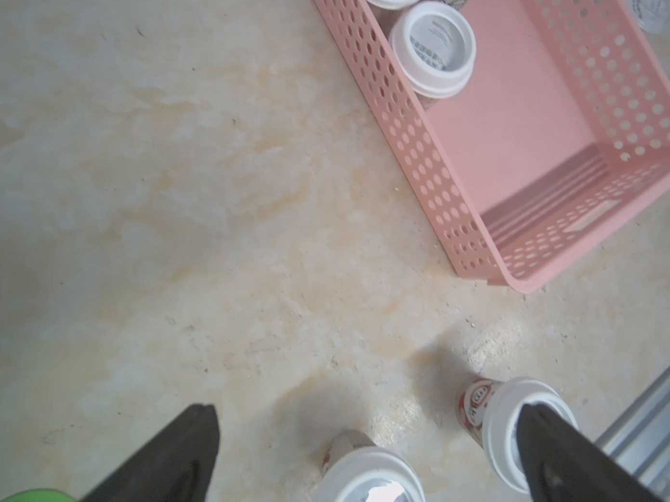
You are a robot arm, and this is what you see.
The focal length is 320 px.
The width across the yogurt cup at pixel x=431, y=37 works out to 2.7in.
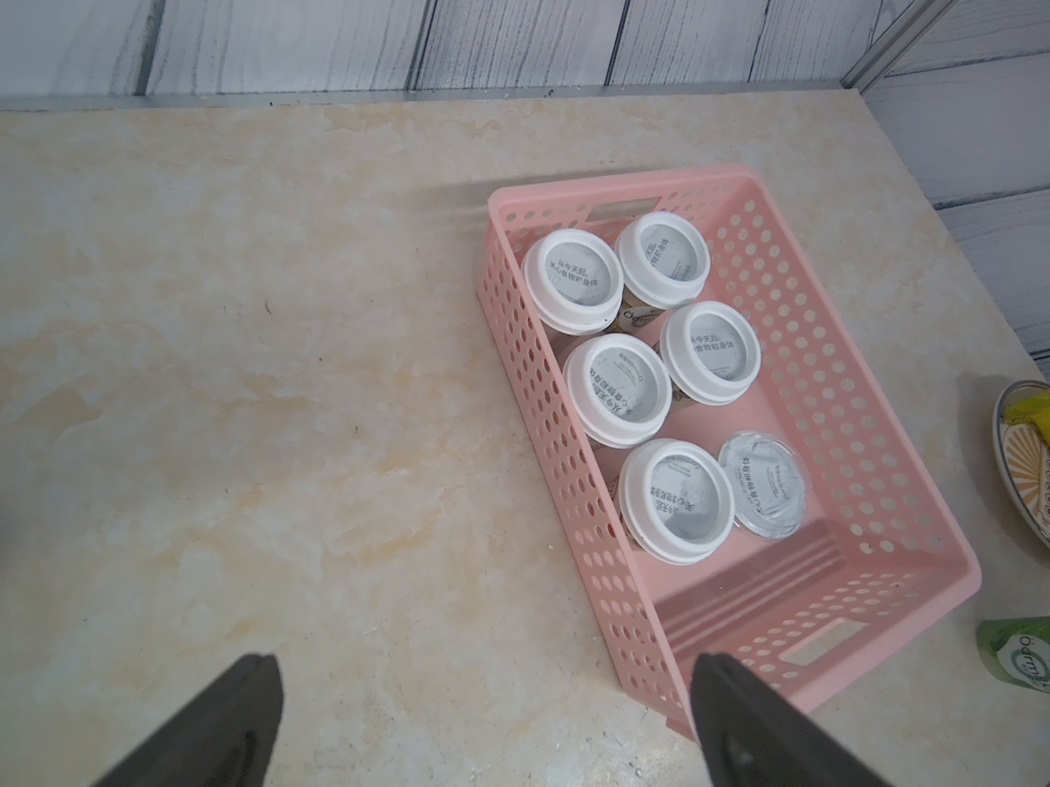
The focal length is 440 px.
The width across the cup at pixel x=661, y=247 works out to 2.5in.
